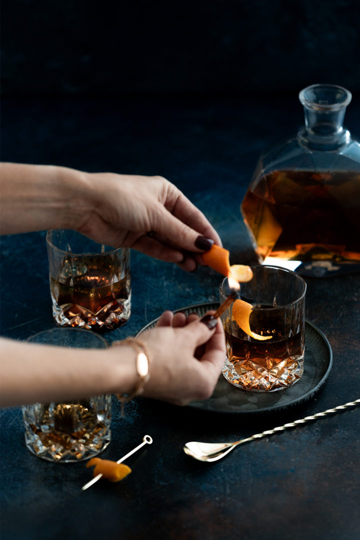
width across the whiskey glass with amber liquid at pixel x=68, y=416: 79 millimetres
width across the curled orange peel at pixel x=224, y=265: 21 millimetres
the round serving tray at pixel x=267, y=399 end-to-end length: 189 millimetres
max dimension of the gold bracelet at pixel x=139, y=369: 63 millimetres
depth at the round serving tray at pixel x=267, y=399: 1039 millimetres
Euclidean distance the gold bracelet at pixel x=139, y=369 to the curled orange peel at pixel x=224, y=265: 173 millimetres
